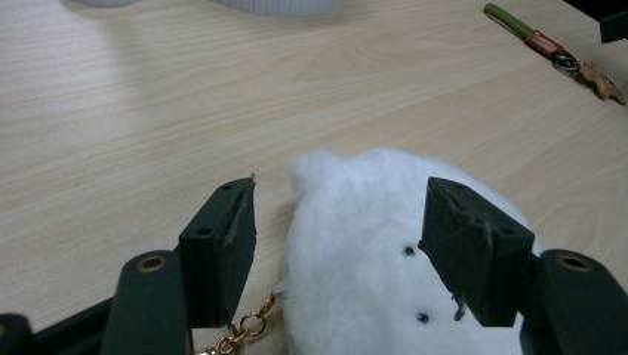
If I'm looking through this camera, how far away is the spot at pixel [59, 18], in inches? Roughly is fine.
The range from the camera to the spot at pixel [59, 18] is 8 inches.
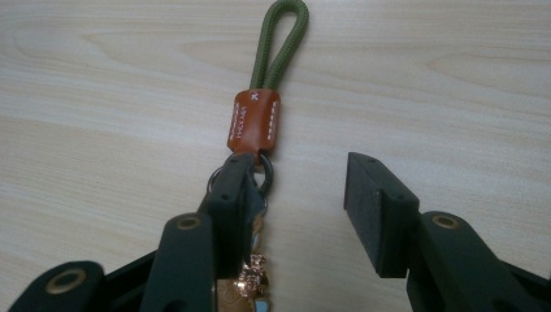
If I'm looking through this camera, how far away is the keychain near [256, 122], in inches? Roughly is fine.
The range from the camera to the keychain near [256, 122] is 6 inches.
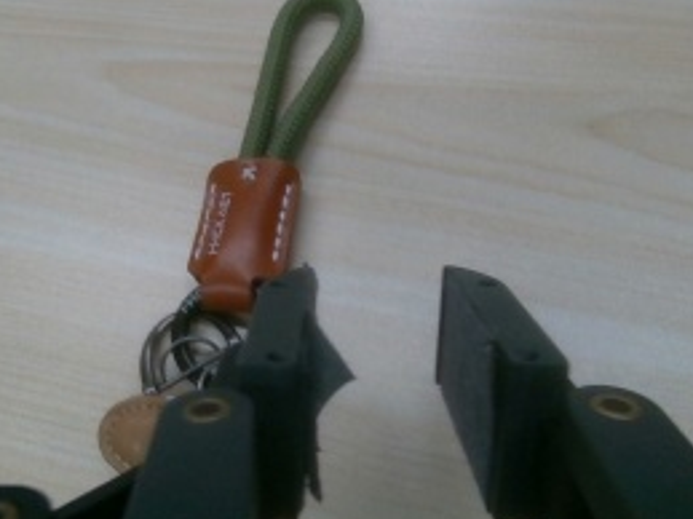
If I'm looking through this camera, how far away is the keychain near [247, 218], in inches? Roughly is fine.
The range from the camera to the keychain near [247, 218] is 6 inches.
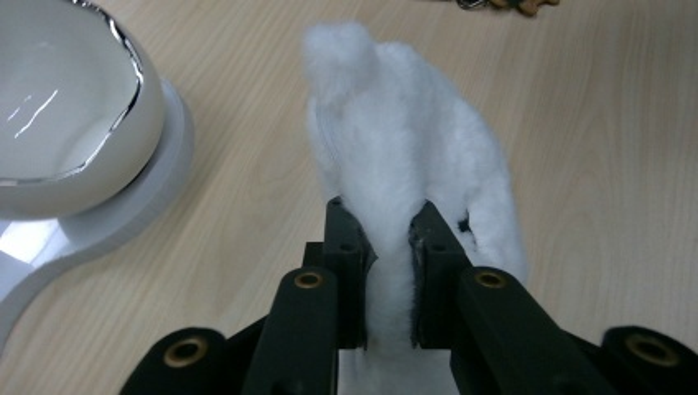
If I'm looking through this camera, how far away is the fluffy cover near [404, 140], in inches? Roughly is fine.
The range from the camera to the fluffy cover near [404, 140] is 4 inches.
